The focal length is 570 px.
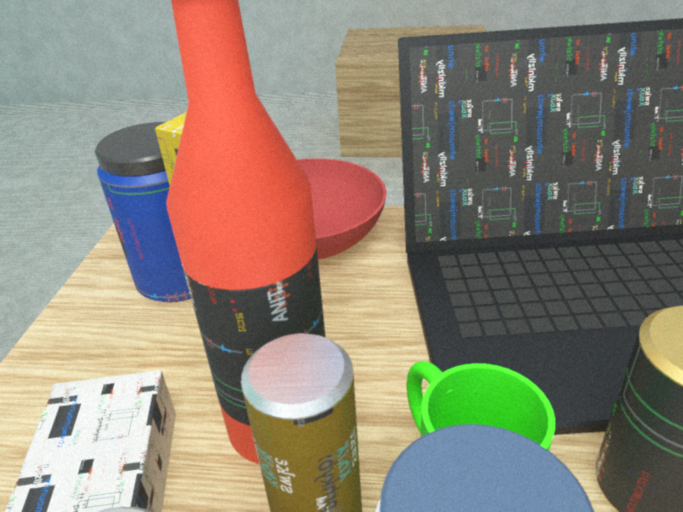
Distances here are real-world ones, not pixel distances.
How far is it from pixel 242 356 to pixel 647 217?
1.391 ft

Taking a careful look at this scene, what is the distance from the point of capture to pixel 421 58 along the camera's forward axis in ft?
1.650

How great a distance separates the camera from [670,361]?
10.79 inches

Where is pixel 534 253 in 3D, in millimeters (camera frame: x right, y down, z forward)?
(181, -3, 536)

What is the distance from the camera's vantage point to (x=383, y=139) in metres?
2.538

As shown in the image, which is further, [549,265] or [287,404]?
[549,265]

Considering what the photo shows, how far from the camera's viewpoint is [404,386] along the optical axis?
0.429m

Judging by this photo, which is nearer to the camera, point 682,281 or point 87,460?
point 87,460

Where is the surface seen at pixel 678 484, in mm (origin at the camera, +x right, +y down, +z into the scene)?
(176, 119, 298)

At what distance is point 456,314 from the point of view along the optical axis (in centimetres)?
47.2

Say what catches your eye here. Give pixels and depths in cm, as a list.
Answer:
- laptop (545, 200): 53.9 cm
- can (305, 424): 25.2 cm

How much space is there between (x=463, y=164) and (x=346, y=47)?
2.177 metres

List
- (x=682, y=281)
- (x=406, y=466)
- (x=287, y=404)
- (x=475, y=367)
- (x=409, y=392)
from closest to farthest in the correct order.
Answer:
1. (x=406, y=466)
2. (x=287, y=404)
3. (x=475, y=367)
4. (x=409, y=392)
5. (x=682, y=281)

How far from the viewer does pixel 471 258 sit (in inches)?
21.07

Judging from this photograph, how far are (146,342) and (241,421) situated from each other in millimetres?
164

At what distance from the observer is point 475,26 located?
2695mm

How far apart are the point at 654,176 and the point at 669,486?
32.8 cm

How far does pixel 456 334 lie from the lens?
45.5 cm
